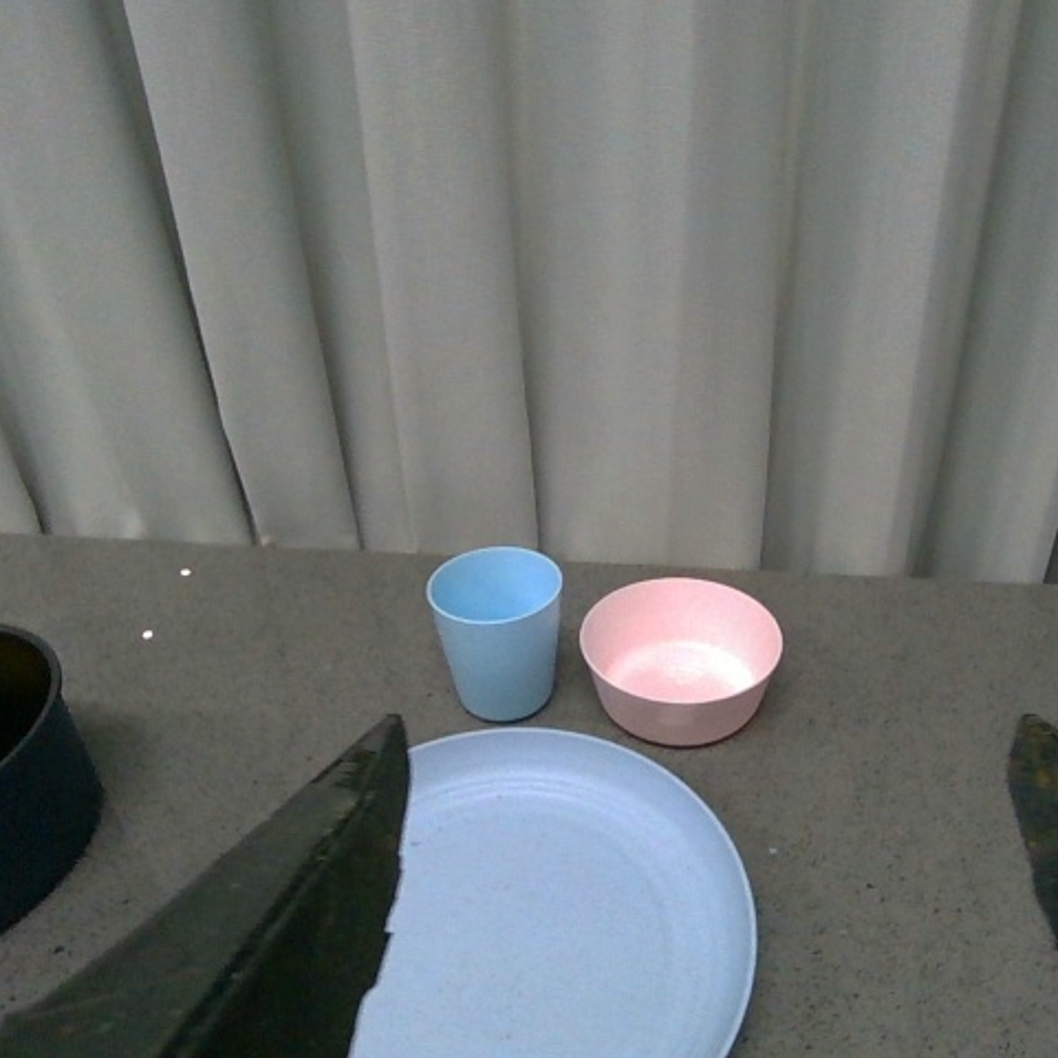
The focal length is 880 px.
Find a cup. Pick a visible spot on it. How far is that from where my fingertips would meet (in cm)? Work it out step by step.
Where the fingertips would meet: pixel (689, 737), depth ≈ 10.0 cm
Cup: pixel (494, 596), depth ≈ 54.2 cm
Ahead = object depth - fingertip depth = 54.2 - 10.0 = 44.2 cm
Right of the fingertips ≈ -8.5 cm
Down from the fingertips ≈ 1.2 cm
Distance = √(ahead² + right² + down²) = √(44.2² + (-8.5)² + 1.2²) = 45.0 cm
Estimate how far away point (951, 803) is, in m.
0.465
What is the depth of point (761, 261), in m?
0.562
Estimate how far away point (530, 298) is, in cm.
58.8
